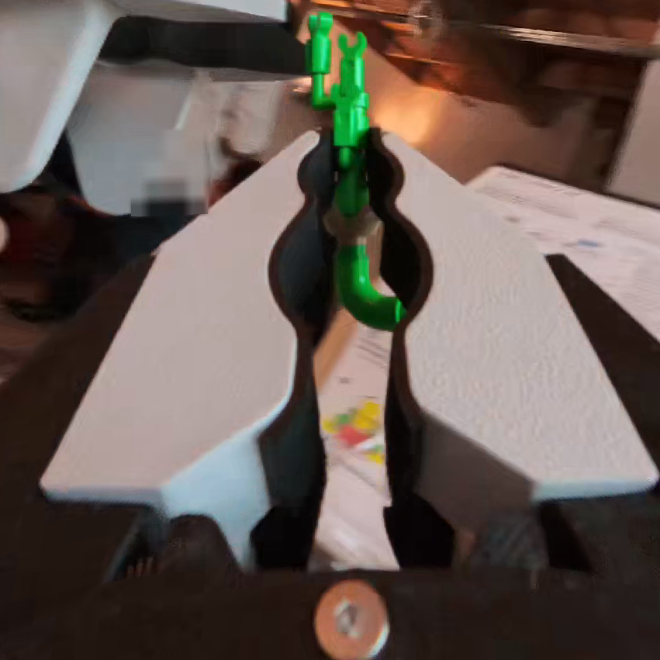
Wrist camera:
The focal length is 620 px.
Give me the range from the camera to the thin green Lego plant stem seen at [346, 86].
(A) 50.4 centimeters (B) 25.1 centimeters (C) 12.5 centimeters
C
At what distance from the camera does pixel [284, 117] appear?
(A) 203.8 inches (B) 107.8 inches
B
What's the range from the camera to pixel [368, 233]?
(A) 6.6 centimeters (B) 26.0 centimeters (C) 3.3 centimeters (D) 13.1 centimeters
D
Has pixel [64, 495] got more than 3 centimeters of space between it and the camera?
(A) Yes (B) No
A
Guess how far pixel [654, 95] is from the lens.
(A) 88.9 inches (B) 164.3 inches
B
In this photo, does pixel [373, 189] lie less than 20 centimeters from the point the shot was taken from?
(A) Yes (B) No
A
